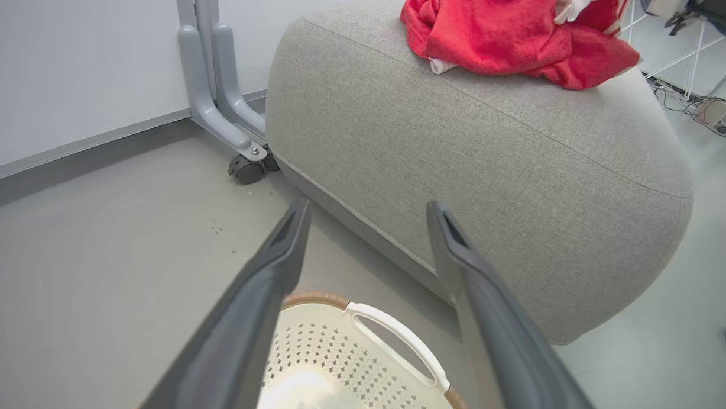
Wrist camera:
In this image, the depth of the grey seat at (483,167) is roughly 0.305 m.
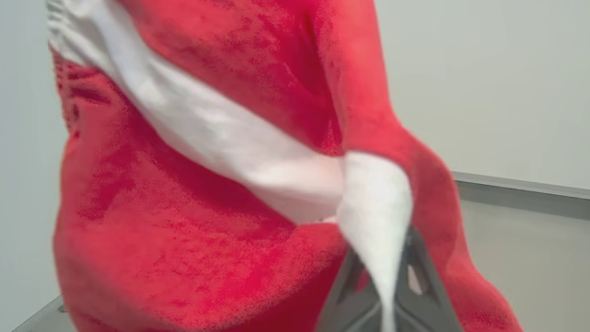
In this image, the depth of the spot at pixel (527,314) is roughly 0.643 m.
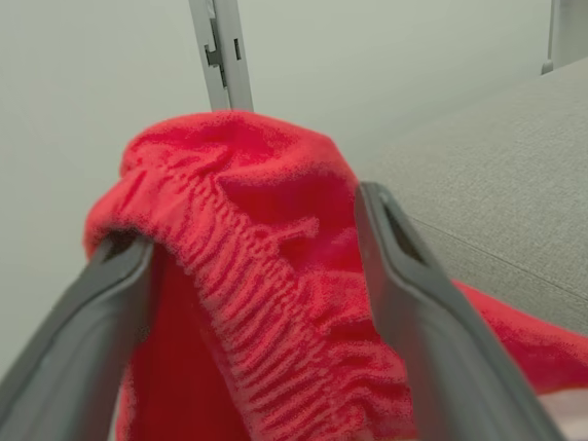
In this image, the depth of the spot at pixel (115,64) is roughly 0.728 m.
